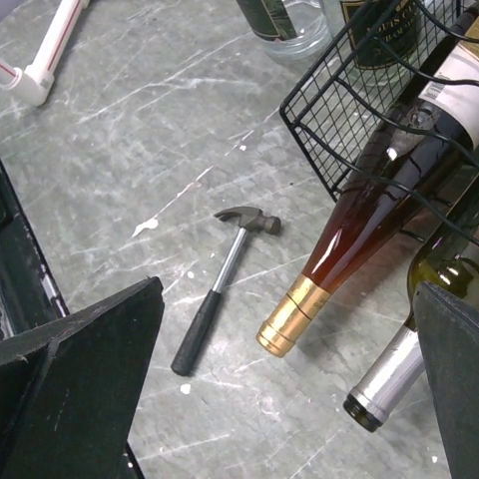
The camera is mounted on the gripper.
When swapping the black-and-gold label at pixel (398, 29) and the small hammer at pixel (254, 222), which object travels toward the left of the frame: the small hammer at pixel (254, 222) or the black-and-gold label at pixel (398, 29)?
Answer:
The black-and-gold label.
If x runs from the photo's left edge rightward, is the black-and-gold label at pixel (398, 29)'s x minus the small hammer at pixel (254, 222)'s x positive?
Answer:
Yes.
